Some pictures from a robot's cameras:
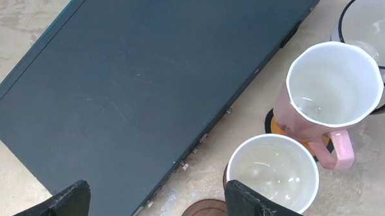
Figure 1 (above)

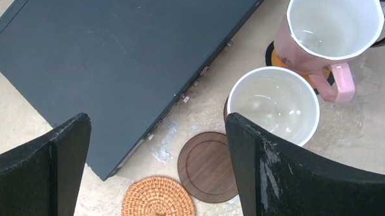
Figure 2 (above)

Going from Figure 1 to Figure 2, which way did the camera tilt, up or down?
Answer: Down
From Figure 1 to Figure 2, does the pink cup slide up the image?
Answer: Yes
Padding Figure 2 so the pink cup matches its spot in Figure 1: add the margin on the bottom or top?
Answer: Top
